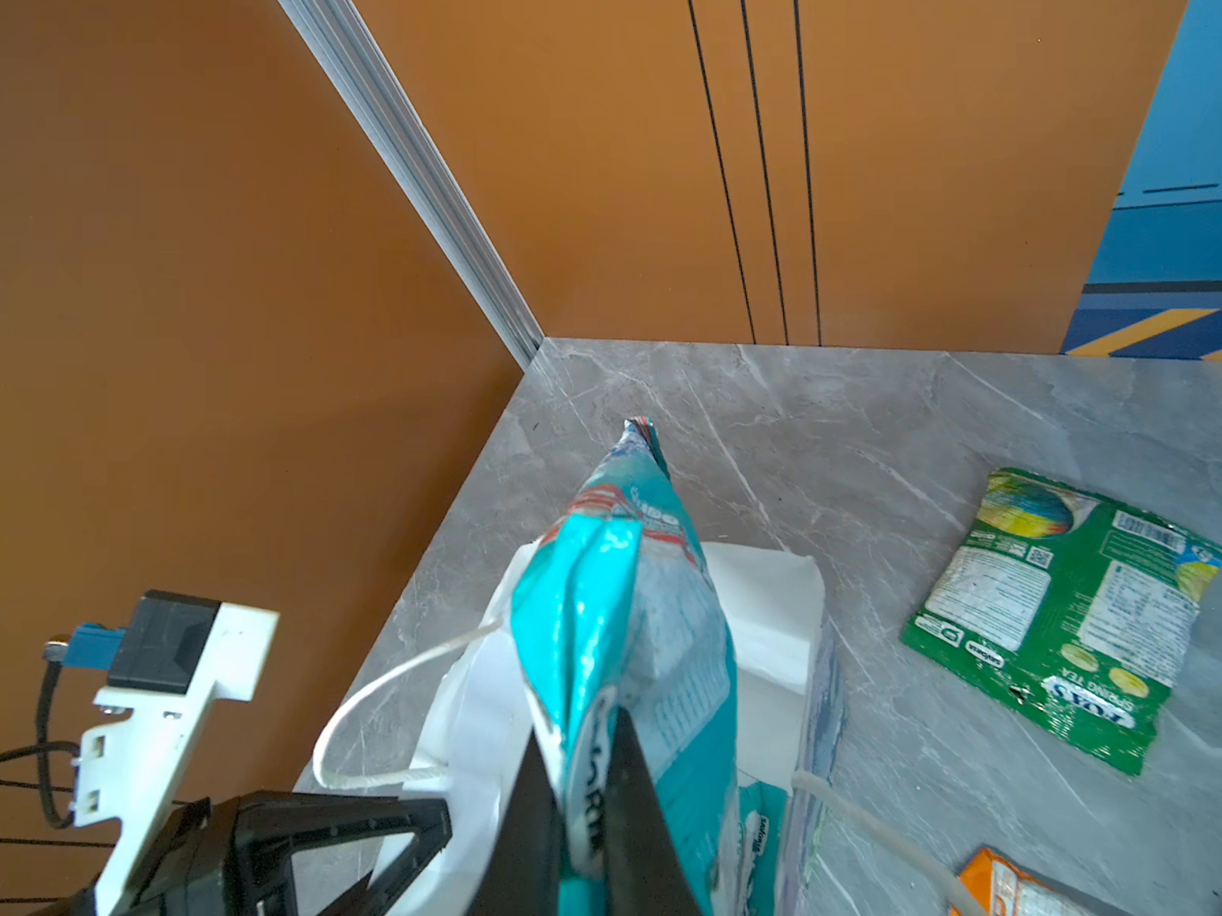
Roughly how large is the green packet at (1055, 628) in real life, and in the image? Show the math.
Physical size ≈ 15.7 cm
Opposite edges: (1017, 710), (1116, 501)
Size in pixels = √((1116 − 1017)² + (710 − 501)²) = 231 px
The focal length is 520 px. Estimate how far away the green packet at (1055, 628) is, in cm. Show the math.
Distance = focal length × physical size / size in pixels = 520 × 15.7 / 231 = 35.3 cm
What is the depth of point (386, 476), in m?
0.628
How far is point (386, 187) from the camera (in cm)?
58.6
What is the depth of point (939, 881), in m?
0.322
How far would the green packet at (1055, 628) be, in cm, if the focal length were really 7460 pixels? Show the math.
Distance = focal length × physical size / size in pixels = 7460 × 15.7 / 231 = 507.0 cm
